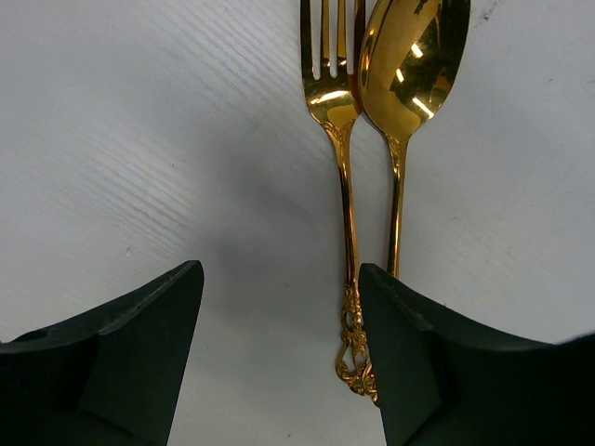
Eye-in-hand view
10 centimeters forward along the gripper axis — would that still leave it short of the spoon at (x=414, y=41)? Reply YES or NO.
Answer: NO
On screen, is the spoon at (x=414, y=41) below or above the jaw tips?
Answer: above
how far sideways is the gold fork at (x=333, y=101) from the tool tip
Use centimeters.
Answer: 2.2 centimeters to the right
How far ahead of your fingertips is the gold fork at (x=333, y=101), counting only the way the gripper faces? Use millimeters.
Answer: 54 millimeters
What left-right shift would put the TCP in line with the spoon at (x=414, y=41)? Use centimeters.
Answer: 4.8 centimeters to the right
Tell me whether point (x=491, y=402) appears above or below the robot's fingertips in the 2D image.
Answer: below
